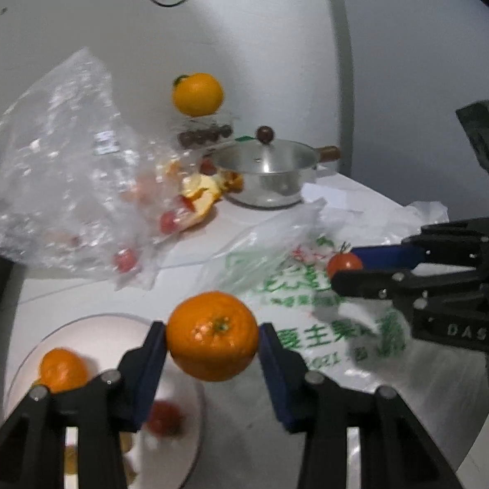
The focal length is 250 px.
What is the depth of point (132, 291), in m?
0.270
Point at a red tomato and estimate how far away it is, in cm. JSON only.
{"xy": [165, 419], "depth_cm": 13.7}
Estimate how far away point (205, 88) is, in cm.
37.1
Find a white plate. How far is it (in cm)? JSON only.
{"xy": [163, 464], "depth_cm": 12.6}
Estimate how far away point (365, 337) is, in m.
0.183
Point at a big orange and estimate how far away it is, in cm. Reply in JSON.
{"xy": [211, 330], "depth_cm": 10.0}
